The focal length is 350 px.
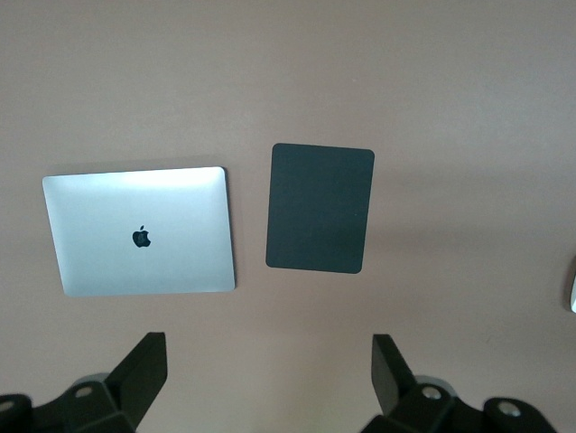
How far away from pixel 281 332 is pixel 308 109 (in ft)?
1.26

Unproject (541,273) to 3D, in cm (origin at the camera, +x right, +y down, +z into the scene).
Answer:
(43.7, 9.8, 59.3)

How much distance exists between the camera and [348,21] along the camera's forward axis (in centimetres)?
52.9

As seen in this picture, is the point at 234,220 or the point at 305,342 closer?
the point at 234,220

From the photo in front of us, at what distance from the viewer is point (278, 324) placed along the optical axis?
62.2 centimetres

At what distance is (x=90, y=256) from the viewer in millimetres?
601

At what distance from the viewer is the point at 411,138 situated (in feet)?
1.83

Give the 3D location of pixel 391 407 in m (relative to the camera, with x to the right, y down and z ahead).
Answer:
(0.036, 0.066, 0.119)

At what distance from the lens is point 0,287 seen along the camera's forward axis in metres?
0.62

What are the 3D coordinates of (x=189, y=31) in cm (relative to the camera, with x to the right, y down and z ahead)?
(-15.2, -28.4, 53.7)

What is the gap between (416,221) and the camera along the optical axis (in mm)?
582

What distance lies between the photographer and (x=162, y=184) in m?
0.57

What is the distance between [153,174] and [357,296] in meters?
0.40

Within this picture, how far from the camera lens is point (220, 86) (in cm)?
55.1

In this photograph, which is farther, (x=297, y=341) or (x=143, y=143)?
(x=297, y=341)

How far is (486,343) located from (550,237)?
21.6 centimetres

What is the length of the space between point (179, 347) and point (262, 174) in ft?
1.15

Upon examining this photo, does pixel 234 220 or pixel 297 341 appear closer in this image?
pixel 234 220

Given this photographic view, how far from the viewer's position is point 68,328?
63.4cm

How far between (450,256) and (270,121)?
1.238 feet

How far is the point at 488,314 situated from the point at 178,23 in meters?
0.70
